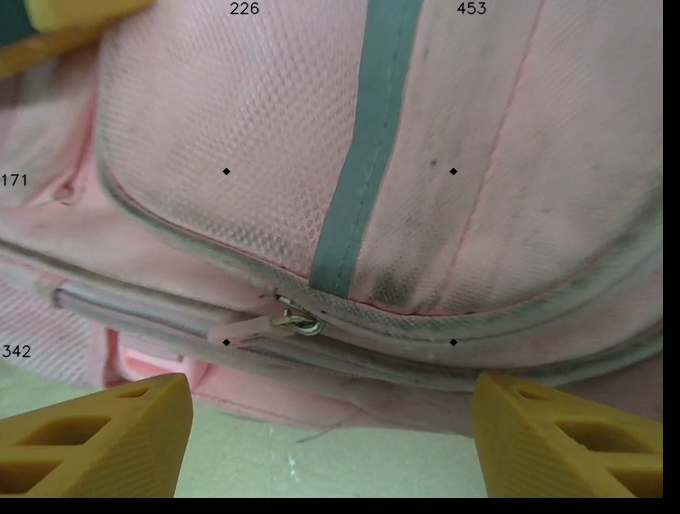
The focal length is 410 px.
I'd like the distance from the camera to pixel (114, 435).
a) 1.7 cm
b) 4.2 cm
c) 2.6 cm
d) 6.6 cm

d

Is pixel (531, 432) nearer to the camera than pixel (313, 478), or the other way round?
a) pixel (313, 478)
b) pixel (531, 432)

b

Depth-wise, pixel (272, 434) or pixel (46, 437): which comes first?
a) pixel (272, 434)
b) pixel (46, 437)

b

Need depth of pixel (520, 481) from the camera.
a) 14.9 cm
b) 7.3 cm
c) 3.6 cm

b

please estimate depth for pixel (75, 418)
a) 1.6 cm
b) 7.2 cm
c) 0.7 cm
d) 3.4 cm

b

